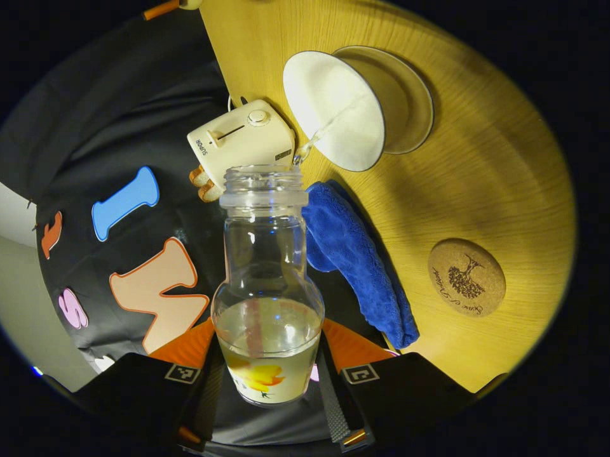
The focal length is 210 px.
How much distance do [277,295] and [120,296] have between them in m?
0.555

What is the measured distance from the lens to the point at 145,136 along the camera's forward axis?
345 millimetres

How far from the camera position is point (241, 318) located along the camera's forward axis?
82mm

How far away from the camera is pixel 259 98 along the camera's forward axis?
11.43 inches

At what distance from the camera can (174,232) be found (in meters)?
0.410

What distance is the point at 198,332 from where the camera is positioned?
94mm

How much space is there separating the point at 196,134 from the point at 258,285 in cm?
27.1

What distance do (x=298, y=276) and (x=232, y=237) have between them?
0.120 feet

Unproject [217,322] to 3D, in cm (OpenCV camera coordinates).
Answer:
(-4.3, 5.5, 8.7)

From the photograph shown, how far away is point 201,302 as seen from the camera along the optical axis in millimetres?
396

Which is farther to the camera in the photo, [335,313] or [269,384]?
[335,313]

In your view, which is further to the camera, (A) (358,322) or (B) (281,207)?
(A) (358,322)

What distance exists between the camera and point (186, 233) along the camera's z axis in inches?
16.39

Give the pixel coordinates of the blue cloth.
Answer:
(359,266)

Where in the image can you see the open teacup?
(333, 107)

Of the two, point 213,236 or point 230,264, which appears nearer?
point 230,264

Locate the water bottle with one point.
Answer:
(267, 285)

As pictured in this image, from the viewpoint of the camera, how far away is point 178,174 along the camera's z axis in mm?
426

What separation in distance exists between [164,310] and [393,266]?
494 mm

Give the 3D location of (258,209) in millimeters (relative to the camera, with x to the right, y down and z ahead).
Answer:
(-19, -9, 81)

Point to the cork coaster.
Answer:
(466, 277)

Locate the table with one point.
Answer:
(502, 178)
